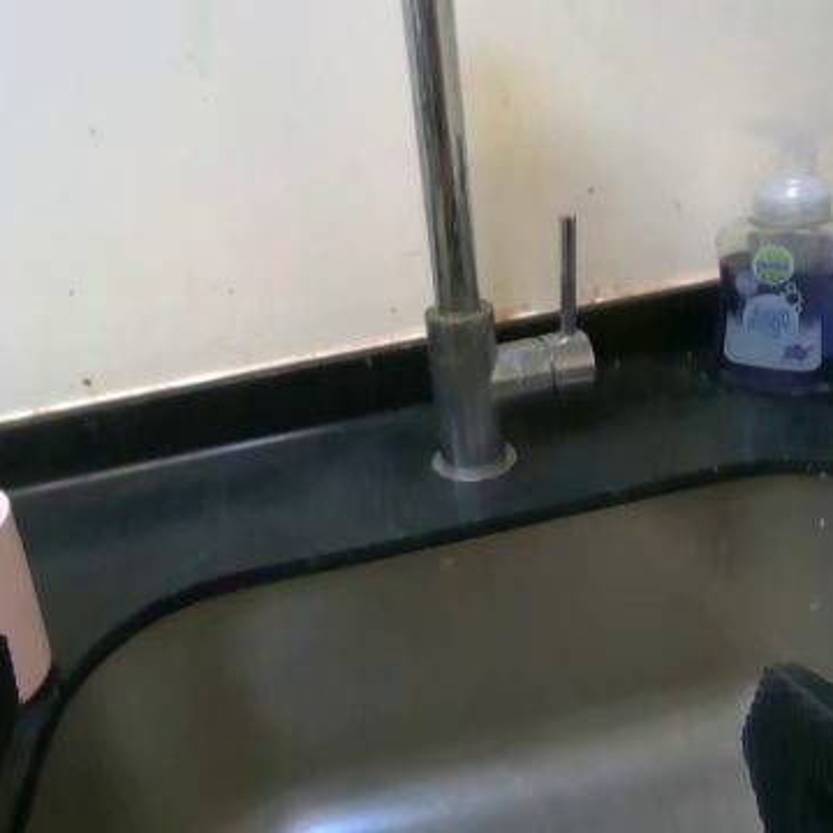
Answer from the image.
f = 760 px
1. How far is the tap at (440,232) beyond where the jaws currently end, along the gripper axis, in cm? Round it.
23 cm along the approach axis.
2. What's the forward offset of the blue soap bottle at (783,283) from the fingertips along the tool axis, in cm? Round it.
Something like 25 cm.
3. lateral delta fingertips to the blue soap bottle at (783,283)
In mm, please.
It's 158 mm right.
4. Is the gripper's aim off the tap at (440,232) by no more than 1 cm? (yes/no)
no
